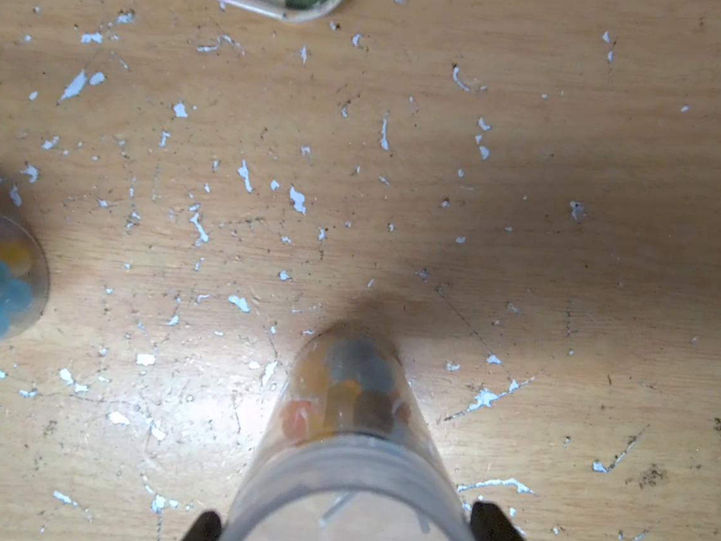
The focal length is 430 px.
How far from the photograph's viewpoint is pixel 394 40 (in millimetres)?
184

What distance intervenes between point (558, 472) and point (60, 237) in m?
0.245

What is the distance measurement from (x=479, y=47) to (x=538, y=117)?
0.122 feet

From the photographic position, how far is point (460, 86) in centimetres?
18.6

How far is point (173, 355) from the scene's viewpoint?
187 millimetres

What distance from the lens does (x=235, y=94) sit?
0.182m

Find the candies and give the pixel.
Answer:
(344,392)

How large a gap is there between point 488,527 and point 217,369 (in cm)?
14.2

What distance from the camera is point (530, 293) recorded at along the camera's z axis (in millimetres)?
193

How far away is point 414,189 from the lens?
0.616 feet

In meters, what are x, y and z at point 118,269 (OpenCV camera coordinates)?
(-0.108, 0.000, 0.184)

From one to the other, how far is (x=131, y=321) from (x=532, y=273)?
0.179 metres

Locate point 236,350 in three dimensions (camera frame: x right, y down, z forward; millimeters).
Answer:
(-56, 34, 188)

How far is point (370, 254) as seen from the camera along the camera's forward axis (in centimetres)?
18.9

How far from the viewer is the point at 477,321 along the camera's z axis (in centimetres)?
19.3

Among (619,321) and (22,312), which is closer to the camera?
(22,312)
